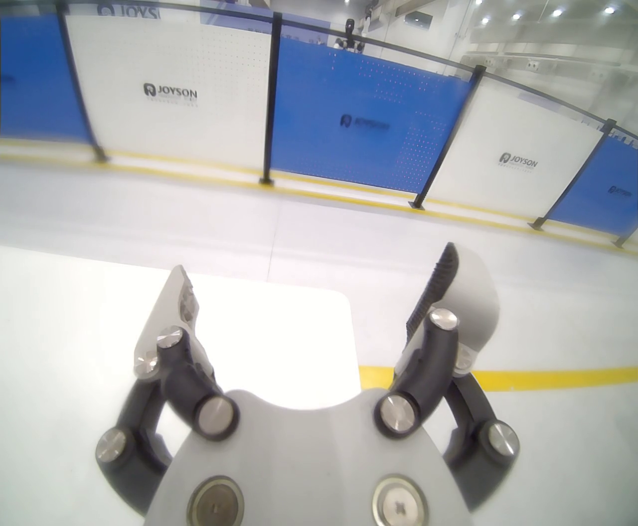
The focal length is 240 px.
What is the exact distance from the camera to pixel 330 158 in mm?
2019

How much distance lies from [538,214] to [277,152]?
8.958 ft

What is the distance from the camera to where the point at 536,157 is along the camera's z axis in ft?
6.586

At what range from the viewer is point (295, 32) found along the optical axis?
1.503 meters

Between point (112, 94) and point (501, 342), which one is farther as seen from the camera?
point (112, 94)

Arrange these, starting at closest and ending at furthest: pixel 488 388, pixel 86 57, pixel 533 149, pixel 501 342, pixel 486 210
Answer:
pixel 488 388 → pixel 501 342 → pixel 86 57 → pixel 533 149 → pixel 486 210

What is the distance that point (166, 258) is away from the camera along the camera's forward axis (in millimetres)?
1316

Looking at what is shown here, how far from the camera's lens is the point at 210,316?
40.8 centimetres

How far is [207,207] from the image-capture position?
1698 millimetres

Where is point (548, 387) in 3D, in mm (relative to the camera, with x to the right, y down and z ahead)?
(1170, 676, 1111)

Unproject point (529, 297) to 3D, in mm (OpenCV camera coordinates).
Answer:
(1455, 305, 1565)

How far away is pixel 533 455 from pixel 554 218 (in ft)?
8.448

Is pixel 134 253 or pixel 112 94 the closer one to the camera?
pixel 134 253

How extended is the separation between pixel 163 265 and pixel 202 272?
0.703 ft

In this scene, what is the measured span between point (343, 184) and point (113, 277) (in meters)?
1.964

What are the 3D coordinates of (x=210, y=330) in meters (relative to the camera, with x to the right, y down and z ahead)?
(-0.170, 0.127, 0.387)

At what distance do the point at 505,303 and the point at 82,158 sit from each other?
339.9 centimetres

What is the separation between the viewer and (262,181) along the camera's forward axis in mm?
2070

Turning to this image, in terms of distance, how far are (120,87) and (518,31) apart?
3130 mm

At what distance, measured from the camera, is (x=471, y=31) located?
5.666 feet

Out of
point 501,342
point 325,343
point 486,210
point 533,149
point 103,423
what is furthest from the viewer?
point 486,210

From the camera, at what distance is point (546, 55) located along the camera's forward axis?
5.478 feet

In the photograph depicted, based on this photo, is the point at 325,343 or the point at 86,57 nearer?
the point at 325,343
